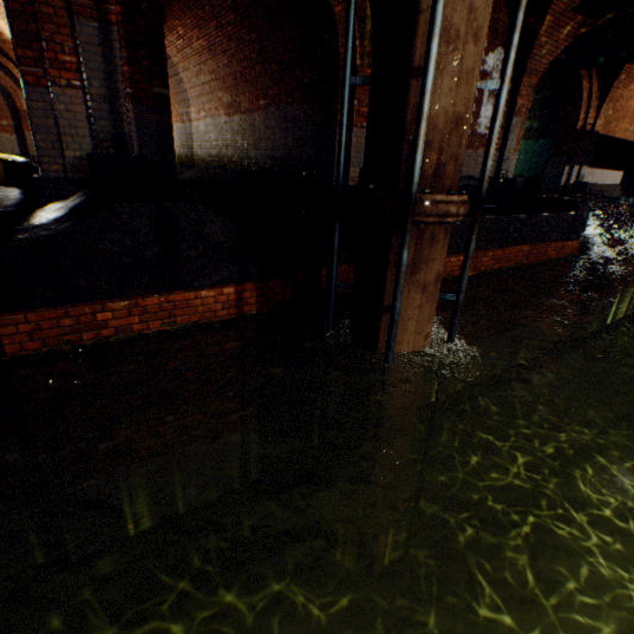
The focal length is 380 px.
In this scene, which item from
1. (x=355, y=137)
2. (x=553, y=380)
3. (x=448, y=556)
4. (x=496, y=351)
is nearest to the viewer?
(x=448, y=556)

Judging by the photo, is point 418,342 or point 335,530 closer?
point 418,342

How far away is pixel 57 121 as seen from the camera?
523 centimetres

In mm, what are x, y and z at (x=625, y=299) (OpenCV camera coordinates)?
(12180, -665, 14716)

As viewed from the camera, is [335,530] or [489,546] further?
[489,546]

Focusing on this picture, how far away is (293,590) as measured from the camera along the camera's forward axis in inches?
212

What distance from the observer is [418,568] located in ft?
19.3

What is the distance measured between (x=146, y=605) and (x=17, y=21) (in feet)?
24.7

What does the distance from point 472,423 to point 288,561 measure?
17.7 ft

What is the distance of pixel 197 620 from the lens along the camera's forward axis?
4898mm

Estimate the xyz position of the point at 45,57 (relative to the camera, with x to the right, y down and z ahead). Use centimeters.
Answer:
(-338, -322, 490)

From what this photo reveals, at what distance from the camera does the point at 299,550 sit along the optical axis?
5.80m

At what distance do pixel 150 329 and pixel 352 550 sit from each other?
4393mm

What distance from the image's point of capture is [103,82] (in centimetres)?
522

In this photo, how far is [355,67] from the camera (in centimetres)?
739

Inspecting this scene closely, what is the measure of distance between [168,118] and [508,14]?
8.62 m

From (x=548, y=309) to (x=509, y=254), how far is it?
11.4 ft

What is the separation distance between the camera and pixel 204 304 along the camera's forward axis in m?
4.85

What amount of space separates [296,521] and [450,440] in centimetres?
399

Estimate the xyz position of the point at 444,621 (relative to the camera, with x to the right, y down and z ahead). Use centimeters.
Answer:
(187, 445, 531)

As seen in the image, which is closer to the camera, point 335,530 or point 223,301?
point 223,301

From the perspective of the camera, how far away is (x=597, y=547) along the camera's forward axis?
6627 mm

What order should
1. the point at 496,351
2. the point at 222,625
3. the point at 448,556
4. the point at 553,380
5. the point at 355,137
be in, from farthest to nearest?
the point at 553,380 → the point at 496,351 → the point at 355,137 → the point at 448,556 → the point at 222,625
